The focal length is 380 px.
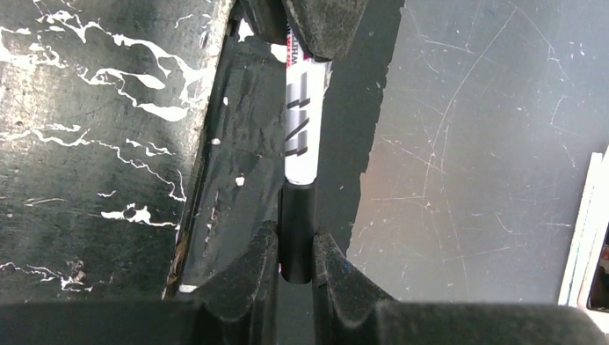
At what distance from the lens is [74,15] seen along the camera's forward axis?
20.1 cm

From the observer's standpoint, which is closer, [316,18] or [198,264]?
[316,18]

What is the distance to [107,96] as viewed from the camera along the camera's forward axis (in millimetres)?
211

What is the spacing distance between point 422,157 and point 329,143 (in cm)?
9.0

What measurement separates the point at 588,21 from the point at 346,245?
361mm

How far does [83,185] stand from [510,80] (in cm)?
36.1

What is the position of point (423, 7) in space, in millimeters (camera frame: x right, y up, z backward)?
(94, 130, -303)

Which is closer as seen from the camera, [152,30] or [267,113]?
[152,30]

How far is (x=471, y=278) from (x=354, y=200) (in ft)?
0.53

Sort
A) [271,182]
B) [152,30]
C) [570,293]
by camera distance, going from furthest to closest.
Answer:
1. [570,293]
2. [271,182]
3. [152,30]

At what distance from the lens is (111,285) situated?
22.0 centimetres

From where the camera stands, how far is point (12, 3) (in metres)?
0.19

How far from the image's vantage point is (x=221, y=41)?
0.24 meters

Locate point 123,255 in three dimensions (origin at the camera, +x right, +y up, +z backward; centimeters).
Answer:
(-10.7, -4.9, -22.2)

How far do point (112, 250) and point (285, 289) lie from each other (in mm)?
118

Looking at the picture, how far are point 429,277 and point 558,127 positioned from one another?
21.9cm

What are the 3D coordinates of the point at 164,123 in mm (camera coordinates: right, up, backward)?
(-83, 29, -226)

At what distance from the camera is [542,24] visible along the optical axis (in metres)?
0.37

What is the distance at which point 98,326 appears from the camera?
0.03 metres

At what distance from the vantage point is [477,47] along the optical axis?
1.095 feet

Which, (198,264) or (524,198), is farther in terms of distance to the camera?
(524,198)

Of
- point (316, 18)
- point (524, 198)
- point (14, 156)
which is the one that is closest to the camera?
point (316, 18)

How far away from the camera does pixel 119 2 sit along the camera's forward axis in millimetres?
210
